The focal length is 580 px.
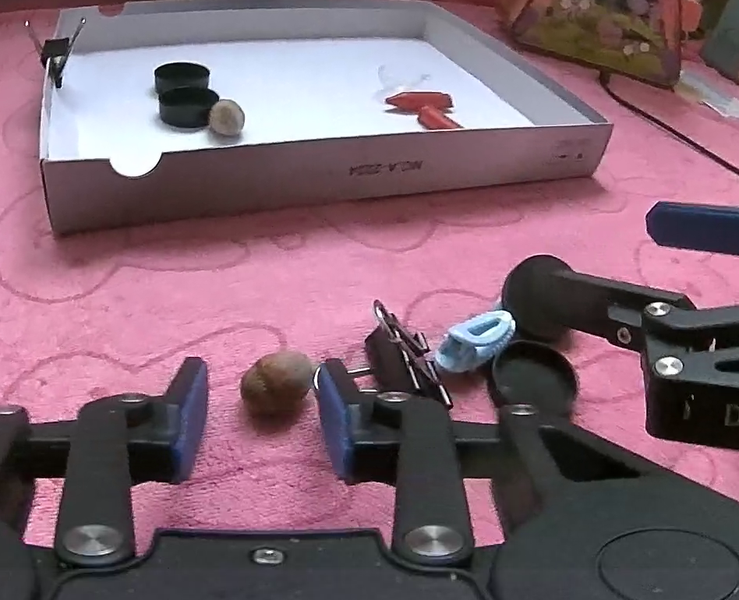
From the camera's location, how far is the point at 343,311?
0.214m

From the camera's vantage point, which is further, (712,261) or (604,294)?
(712,261)

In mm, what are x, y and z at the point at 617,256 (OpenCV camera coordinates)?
(125, -18, 273)

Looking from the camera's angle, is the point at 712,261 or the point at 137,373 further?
the point at 712,261

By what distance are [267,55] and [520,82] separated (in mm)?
179

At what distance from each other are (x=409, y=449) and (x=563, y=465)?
27 millimetres

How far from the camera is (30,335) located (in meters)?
0.176

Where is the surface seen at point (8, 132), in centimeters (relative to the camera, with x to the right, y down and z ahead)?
(-19.5, -8.9, 26.3)

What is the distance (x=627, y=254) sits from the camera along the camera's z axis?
276 millimetres

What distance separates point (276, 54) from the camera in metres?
0.382

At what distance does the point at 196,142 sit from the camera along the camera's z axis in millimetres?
277

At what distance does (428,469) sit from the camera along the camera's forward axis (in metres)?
0.084

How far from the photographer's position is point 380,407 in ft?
0.367

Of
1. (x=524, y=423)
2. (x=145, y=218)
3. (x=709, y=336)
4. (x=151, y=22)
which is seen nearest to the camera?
(x=524, y=423)

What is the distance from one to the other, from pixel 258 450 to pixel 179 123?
19.3 centimetres

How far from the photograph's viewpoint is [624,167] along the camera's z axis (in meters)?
0.347

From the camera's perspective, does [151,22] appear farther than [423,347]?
Yes

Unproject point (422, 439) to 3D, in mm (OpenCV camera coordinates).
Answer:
(9, 23, 93)

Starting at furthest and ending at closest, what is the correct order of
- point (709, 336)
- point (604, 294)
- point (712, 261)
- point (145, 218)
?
point (712, 261) > point (145, 218) > point (604, 294) > point (709, 336)

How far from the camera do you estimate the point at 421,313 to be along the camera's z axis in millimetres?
220

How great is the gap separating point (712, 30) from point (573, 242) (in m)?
0.637

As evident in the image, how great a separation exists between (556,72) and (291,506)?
1.442 feet

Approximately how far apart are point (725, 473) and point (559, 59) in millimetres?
420
